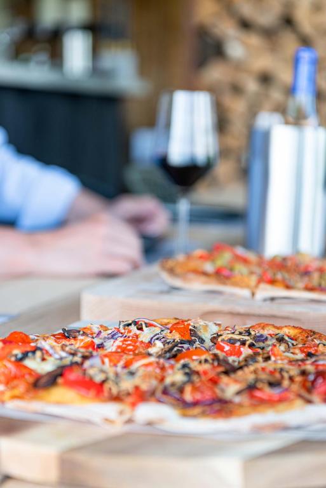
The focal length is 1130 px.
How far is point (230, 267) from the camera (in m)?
1.30
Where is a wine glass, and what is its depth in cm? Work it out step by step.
Location: (186, 147)
Edge pixels: (180, 253), (189, 91)
Apparent size = √((189 - 180)² + (253 - 91)²) = 162 px
Physical size ≈ 21.2 cm
Distance from the camera = focal length × physical size / apparent size = 1130 × 21.2 / 162 = 147.9 cm
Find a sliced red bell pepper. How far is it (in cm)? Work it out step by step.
Location: (270, 396)
Edge pixels: (249, 394), (293, 397)
Apparent size = √((293 - 249)² + (397 - 394)²) = 44 px
Physical size ≈ 3.5 cm
Distance from the camera = focal length × physical size / apparent size = 1130 × 3.5 / 44 = 89.9 cm
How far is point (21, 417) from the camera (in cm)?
91.0
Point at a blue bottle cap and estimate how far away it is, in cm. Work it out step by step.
Location: (305, 72)
Edge pixels: (302, 94), (307, 47)
Apparent size = √((307 - 302)² + (94 - 47)²) = 47 px
Physical size ≈ 5.8 cm
Distance from the camera = focal length × physical size / apparent size = 1130 × 5.8 / 47 = 139.4 cm
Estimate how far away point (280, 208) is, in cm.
144.6
